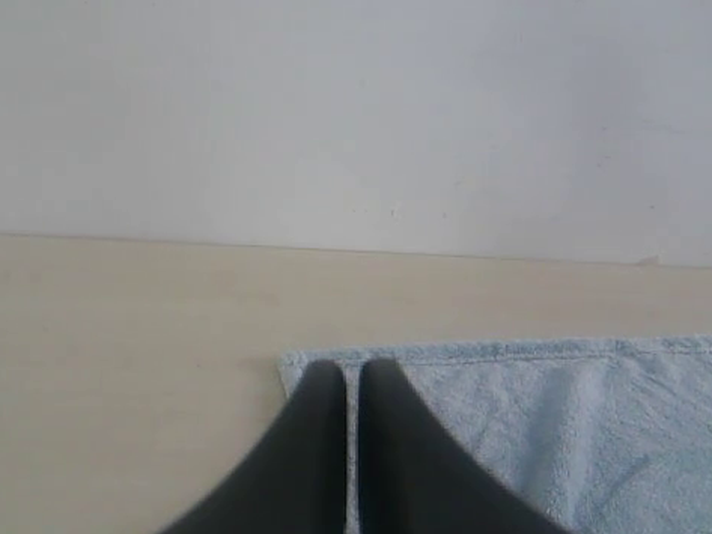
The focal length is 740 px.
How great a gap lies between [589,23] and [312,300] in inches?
13.64

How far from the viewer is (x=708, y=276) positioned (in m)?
0.771

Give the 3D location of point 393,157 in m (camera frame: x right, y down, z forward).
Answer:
(0.036, -0.106, 0.713)

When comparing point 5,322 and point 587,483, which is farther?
point 5,322

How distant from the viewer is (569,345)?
24.82 inches

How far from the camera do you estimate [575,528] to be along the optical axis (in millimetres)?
461

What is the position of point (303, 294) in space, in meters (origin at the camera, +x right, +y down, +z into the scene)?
(-0.049, 0.025, 0.686)

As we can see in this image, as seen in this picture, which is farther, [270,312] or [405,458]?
[270,312]

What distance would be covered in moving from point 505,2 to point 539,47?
0.053 m

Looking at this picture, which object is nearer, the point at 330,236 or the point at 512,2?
the point at 512,2

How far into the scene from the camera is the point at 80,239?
751 mm

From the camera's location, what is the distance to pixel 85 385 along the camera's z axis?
0.556 meters

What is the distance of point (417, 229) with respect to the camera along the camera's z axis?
756 millimetres

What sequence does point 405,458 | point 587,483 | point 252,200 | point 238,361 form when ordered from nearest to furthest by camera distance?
point 405,458, point 587,483, point 238,361, point 252,200

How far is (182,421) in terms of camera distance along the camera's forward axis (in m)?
0.530

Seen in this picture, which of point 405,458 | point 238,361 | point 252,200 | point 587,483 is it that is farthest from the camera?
point 252,200

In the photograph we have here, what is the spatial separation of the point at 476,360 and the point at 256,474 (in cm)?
53.8

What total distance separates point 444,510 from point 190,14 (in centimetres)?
63.1

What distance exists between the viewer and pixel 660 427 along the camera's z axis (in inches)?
21.60

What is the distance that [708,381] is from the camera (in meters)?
0.603

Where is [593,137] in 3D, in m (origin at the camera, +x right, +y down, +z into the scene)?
(0.227, -0.124, 0.708)

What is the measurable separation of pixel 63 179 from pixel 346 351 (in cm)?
33.5

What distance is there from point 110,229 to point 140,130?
0.117m
